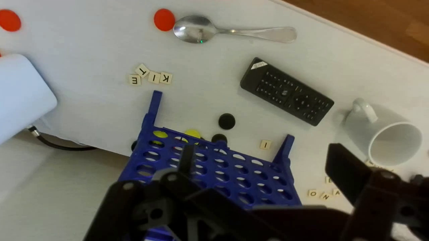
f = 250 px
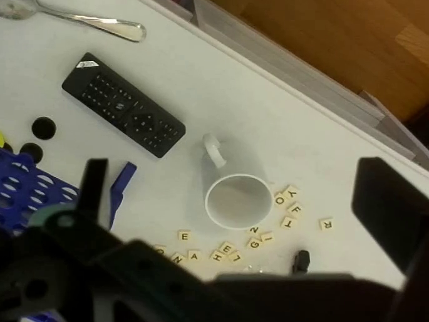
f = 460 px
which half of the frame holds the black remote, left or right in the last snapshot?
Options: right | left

left

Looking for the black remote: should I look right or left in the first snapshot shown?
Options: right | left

right

